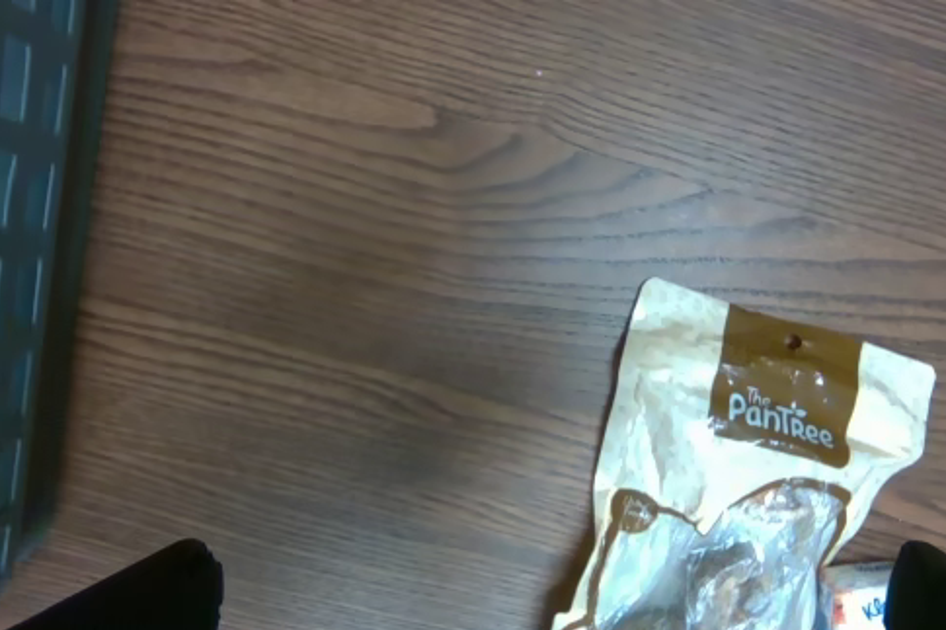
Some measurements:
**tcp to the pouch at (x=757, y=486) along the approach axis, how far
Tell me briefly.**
Approximately 0.165 m.

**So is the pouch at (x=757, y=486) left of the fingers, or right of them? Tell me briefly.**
Right, I think.

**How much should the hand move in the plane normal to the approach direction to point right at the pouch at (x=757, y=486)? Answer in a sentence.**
You'd move 0.099 m to the right and 0.112 m down.

